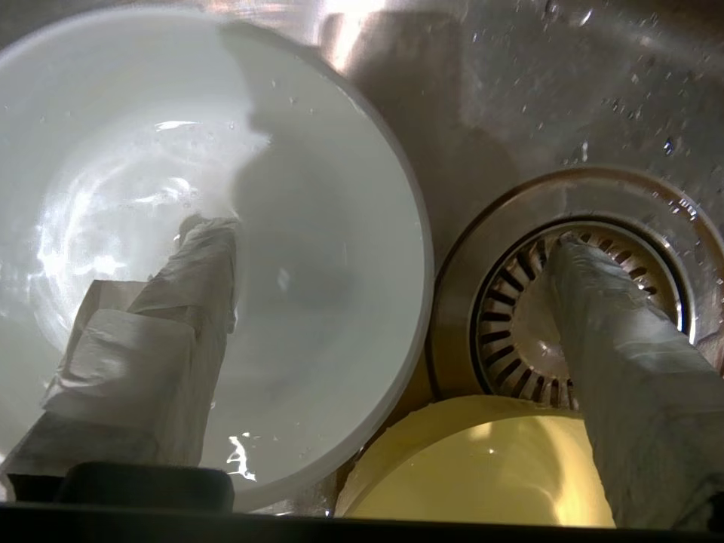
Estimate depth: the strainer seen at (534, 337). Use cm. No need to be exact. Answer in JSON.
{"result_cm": 19}
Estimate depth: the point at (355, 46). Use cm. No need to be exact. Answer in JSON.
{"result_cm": 16}
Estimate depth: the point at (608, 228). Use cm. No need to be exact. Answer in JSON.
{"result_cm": 18}
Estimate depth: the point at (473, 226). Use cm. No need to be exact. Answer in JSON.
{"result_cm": 18}
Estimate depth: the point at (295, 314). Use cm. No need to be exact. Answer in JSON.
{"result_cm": 17}
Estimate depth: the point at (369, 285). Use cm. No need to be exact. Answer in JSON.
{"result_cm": 16}
